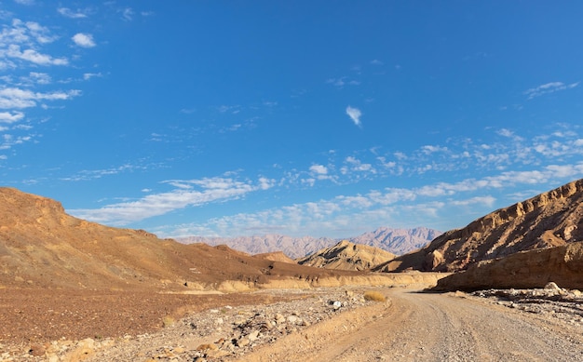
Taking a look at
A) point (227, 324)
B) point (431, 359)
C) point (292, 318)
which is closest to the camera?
point (431, 359)

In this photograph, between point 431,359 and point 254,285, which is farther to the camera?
point 254,285

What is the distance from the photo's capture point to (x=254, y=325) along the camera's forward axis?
49.4 ft

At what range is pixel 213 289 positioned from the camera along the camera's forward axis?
213 feet

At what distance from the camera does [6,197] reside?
59.3 meters

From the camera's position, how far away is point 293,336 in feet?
41.1

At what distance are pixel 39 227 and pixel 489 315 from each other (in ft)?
200

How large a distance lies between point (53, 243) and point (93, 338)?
142 ft

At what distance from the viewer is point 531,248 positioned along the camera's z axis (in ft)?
233

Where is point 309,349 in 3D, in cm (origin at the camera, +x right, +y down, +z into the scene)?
(59, 548, 1180)

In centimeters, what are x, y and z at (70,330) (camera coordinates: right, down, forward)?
(-1087, 737, 1784)

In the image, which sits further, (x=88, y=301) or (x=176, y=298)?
(x=176, y=298)

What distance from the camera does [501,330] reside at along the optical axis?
1359 cm

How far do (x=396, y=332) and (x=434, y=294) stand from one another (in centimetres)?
2840

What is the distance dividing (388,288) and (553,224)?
127 ft

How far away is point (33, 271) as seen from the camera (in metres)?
42.6

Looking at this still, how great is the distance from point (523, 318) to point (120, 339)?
1881 centimetres

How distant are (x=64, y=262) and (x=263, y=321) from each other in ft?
147

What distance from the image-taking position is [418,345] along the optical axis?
38.0 ft

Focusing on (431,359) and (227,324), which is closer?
(431,359)

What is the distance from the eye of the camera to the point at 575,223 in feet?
232

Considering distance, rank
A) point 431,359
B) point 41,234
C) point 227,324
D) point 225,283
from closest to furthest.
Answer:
point 431,359, point 227,324, point 41,234, point 225,283

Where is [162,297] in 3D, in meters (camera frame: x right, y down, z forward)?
(-12.67, 11.43, 35.66)
